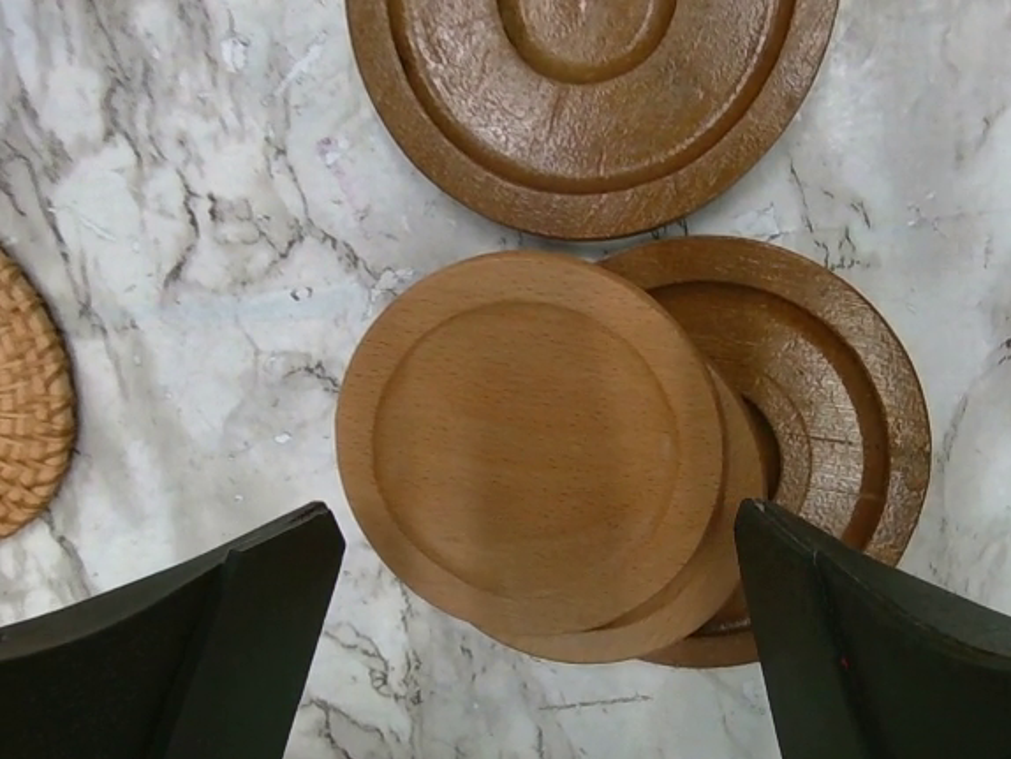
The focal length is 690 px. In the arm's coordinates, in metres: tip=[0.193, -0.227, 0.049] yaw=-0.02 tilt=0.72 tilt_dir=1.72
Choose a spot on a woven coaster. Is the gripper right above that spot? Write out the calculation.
Woven coaster: at (37, 391)
Spot straight below the gripper: (544, 505)
Offset right in the image: about -0.147 m
Offset up in the image: about 0.023 m
Image right, in the arm's axes = (cos(yaw), sin(yaw)) = (cos(-0.02), sin(-0.02)) = (1.000, -0.020)
Image up, in the arm's axes = (-sin(yaw), cos(yaw)) = (0.020, 1.000)
Move = offset right * image right + offset up * image up = -0.147 * (1.000, -0.020) + 0.023 * (0.020, 1.000) = (-0.147, 0.026) m
Goal = tip + move = (0.193, -0.227) + (-0.147, 0.026) = (0.046, -0.201) m
Length of the move = sqrt((-0.147)^2 + 0.026^2) = 0.149 m
Lined up (within 0.02 m)? 0.149 >= 0.02, so no
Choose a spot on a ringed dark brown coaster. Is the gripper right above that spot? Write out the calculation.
Ringed dark brown coaster: at (573, 118)
Spot straight below the gripper: (544, 505)
Offset right in the image: about 0.004 m
Offset up in the image: about 0.088 m
Image right, in the arm's axes = (cos(yaw), sin(yaw)) = (cos(-0.02), sin(-0.02)) = (1.000, -0.020)
Image up, in the arm's axes = (-sin(yaw), cos(yaw)) = (0.020, 1.000)
Move = offset right * image right + offset up * image up = 0.004 * (1.000, -0.020) + 0.088 * (0.020, 1.000) = (0.006, 0.088) m
Goal = tip + move = (0.193, -0.227) + (0.006, 0.088) = (0.199, -0.139) m
Length of the move = sqrt(0.006^2 + 0.088^2) = 0.088 m
Lined up (within 0.02 m)? 0.088 >= 0.02, so no
